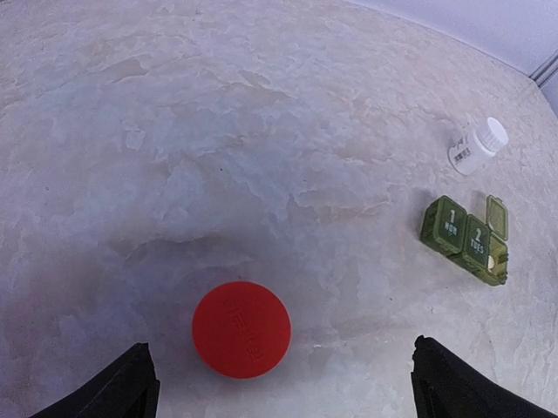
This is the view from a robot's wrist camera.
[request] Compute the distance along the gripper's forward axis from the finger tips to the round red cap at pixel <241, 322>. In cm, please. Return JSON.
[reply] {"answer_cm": 4.6}
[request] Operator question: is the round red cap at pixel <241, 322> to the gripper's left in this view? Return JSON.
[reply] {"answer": true}
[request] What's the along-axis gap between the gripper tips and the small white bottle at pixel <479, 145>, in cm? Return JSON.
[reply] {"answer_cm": 16.9}
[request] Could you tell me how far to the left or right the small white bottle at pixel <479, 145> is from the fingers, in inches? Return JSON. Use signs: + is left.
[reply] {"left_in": -7.0}
